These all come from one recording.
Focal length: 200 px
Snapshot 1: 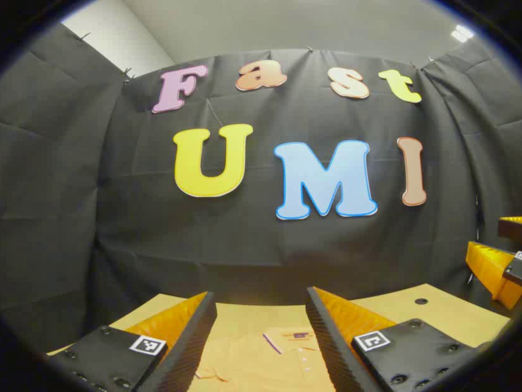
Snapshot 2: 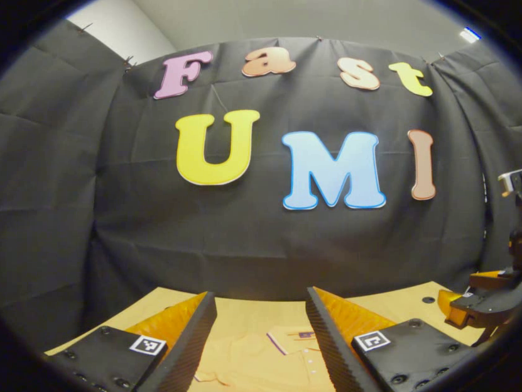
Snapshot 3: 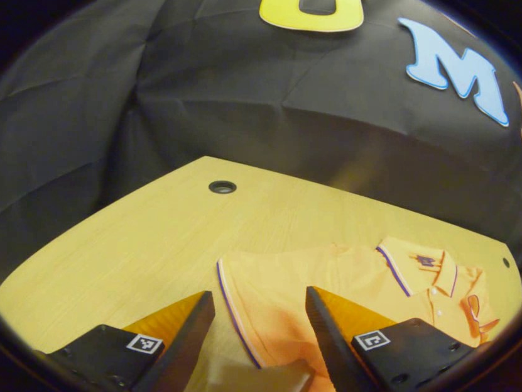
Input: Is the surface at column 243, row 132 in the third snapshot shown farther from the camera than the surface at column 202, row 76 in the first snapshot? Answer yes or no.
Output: no
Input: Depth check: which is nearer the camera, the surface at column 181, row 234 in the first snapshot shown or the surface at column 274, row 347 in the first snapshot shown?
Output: surface at column 274, row 347 in the first snapshot shown
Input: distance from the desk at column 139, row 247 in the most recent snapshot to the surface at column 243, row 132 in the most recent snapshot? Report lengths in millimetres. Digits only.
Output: 425
